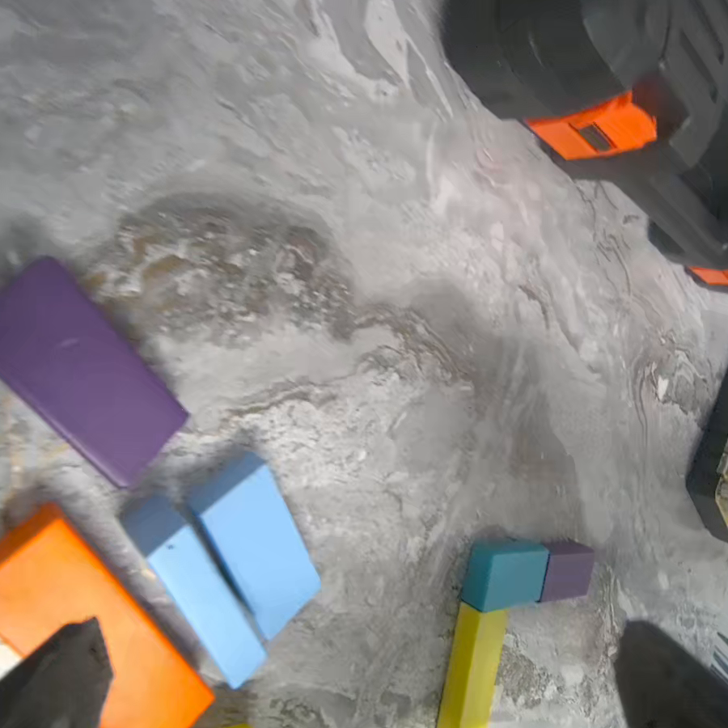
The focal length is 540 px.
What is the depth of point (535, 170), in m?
0.299
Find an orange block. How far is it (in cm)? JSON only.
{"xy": [41, 581], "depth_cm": 15.0}
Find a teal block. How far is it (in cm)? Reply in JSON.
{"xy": [505, 578], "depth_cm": 29.9}
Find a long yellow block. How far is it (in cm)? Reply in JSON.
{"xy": [478, 632], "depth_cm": 29.0}
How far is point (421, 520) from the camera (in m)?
0.272
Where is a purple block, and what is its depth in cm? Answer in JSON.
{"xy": [35, 332], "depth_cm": 14.2}
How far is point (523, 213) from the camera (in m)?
0.297
